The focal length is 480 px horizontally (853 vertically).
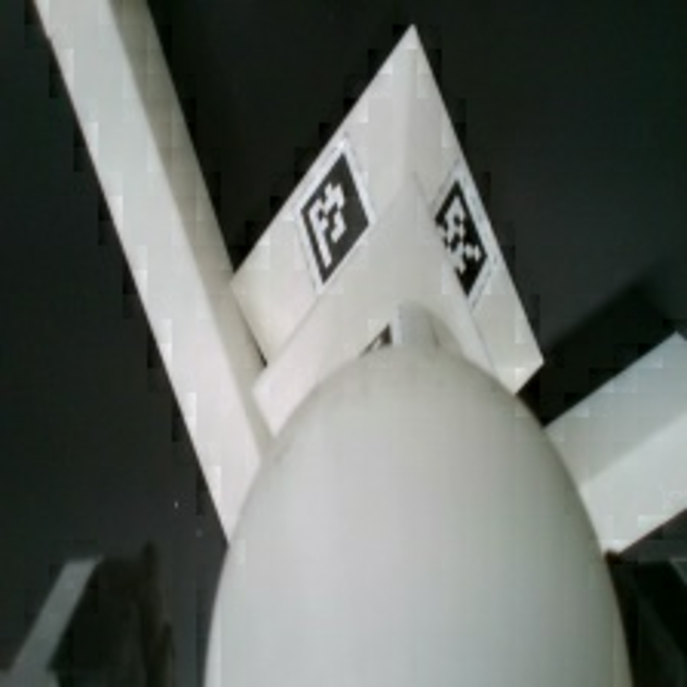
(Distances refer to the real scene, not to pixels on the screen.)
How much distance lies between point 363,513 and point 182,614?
0.186m

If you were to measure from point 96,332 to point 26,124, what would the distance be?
5.1 cm

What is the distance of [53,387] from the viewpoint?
0.669 ft

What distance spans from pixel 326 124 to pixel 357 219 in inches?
0.91

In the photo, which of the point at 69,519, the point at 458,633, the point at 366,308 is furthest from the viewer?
the point at 69,519

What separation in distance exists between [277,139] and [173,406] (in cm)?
7.8

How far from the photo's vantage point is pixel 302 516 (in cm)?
6.6

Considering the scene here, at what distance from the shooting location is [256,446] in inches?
6.95

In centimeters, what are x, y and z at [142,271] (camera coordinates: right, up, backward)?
(-6.8, 1.2, -16.1)

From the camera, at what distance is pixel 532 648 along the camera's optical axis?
0.198 feet

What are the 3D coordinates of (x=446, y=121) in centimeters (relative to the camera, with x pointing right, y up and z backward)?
(3.5, 4.4, -17.4)

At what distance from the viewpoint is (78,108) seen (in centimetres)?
15.1

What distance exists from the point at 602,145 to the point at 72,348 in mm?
213

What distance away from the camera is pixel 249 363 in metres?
0.185

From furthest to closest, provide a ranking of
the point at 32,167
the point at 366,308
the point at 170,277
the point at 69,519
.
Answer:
the point at 69,519 → the point at 32,167 → the point at 170,277 → the point at 366,308

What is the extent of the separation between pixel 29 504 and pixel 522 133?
225 mm

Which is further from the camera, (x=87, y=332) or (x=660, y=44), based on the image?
(x=87, y=332)

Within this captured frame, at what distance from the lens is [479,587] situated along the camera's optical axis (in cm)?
6.1

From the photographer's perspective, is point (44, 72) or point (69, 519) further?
point (69, 519)

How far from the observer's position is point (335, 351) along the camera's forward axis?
13.7 cm

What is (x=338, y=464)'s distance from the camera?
67 millimetres

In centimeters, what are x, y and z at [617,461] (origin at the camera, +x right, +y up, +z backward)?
(9.5, -2.4, -17.2)

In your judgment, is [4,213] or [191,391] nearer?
[191,391]
